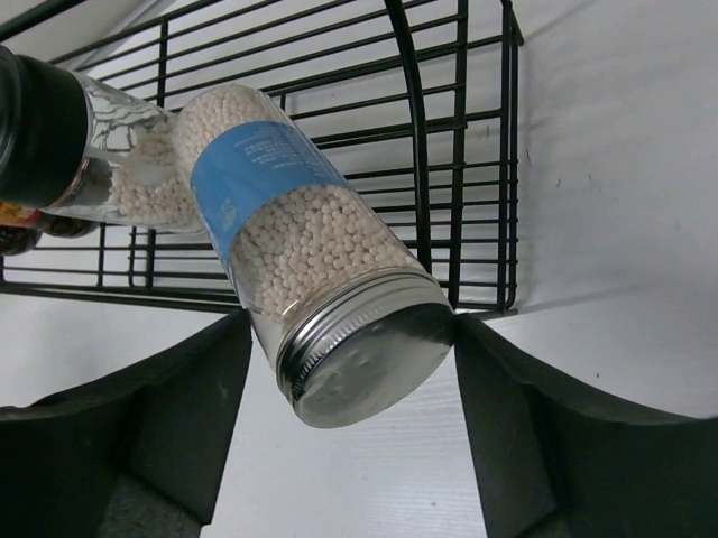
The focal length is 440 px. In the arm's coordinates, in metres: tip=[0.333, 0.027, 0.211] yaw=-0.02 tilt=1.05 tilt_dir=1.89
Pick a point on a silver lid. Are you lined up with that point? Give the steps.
Silver lid: at (370, 344)
Going straight down, the gripper lands at: (351, 322)
Offset right in the picture ≈ 0.019 m
Offset up in the picture ≈ -0.005 m
Picture right, in the arm's axes = (cos(yaw), sin(yaw)) = (cos(-0.02), sin(-0.02)) = (1.000, -0.020)
Picture up, in the arm's axes = (-sin(yaw), cos(yaw)) = (0.020, 1.000)
Move = offset right × picture right + offset up × picture up = 0.019 × (1.000, -0.020) + (-0.005) × (0.020, 1.000) = (0.019, -0.005) m
Goal = tip + move = (0.333, 0.027) + (0.019, -0.005) = (0.352, 0.022) m
Length of the move = √(0.019² + (-0.005)²) = 0.01965 m
Lined up (within 0.02 m)? 0.01965 < 0.02, so yes
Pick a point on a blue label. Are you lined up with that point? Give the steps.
Blue label: at (258, 161)
Going straight down, the gripper lands at: (351, 322)
Offset right in the picture ≈ -0.031 m
Offset up in the picture ≈ 0.057 m
Picture right, in the arm's axes = (cos(yaw), sin(yaw)) = (cos(-0.02), sin(-0.02)) = (1.000, -0.020)
Picture up, in the arm's axes = (-sin(yaw), cos(yaw)) = (0.020, 1.000)
Move = offset right × picture right + offset up × picture up = -0.031 × (1.000, -0.020) + 0.057 × (0.020, 1.000) = (-0.030, 0.058) m
Goal = tip + move = (0.333, 0.027) + (-0.030, 0.058) = (0.303, 0.085) m
Length of the move = √((-0.030)² + 0.058²) = 0.065 m
Lined up (within 0.02 m)? 0.065 ≥ 0.02, so no
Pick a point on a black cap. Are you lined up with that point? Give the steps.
Black cap: at (43, 107)
Going straight down, the gripper lands at: (351, 322)
Offset right in the picture ≈ -0.108 m
Offset up in the picture ≈ 0.081 m
Picture right, in the arm's axes = (cos(yaw), sin(yaw)) = (cos(-0.02), sin(-0.02)) = (1.000, -0.020)
Picture up, in the arm's axes = (-sin(yaw), cos(yaw)) = (0.020, 1.000)
Move = offset right × picture right + offset up × picture up = -0.108 × (1.000, -0.020) + 0.081 × (0.020, 1.000) = (-0.106, 0.083) m
Goal = tip + move = (0.333, 0.027) + (-0.106, 0.083) = (0.227, 0.110) m
Length of the move = √((-0.106)² + 0.083²) = 0.135 m
Lined up (within 0.02 m)? 0.135 ≥ 0.02, so no
